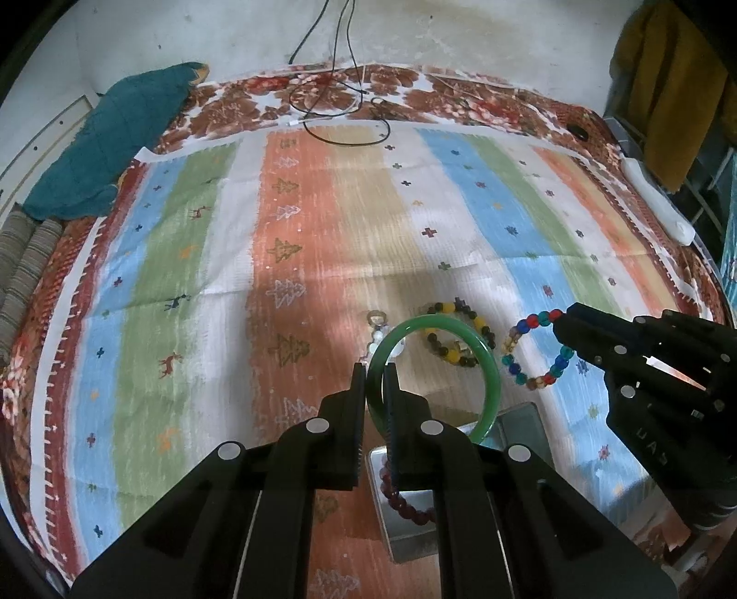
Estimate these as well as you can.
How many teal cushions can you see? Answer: There is one teal cushion, at the upper left.
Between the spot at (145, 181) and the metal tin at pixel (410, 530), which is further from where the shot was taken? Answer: The spot at (145, 181), I'd say.
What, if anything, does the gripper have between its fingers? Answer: It is holding a smooth green ring that looks like a bangle.
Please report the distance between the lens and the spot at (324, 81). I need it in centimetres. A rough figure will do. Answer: The camera is 62 centimeters from the spot at (324, 81).
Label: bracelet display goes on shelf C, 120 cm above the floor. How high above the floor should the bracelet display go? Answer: It should go 120 cm above the floor.
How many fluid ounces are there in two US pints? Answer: Two US pints make 32 US fluid ounces.
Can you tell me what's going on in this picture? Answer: A black robotic gripper holds a round piece of jewellery above a colourful striped cloth, with beaded bracelets and a silvery container nearby, a cushion to the left and a loop of dark cable at the back.
